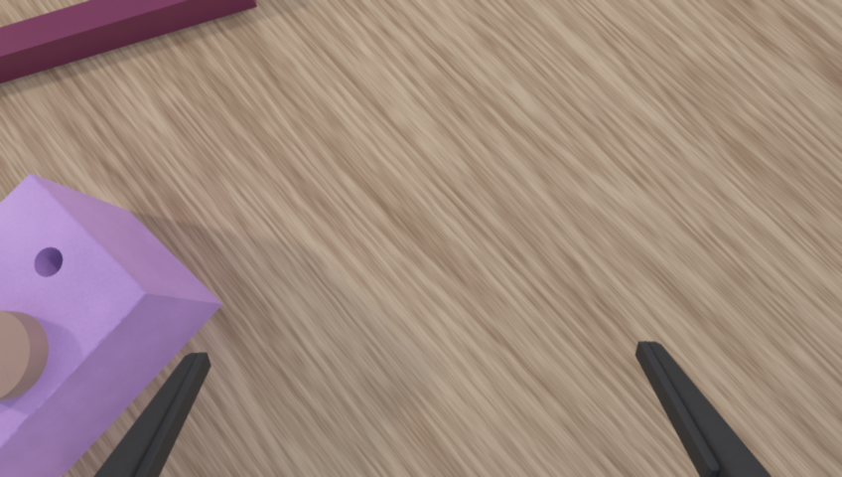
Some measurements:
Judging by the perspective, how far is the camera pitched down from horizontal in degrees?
78
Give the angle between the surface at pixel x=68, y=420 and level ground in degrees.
90
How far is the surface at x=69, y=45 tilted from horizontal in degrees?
90
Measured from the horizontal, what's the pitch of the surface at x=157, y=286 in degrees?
90
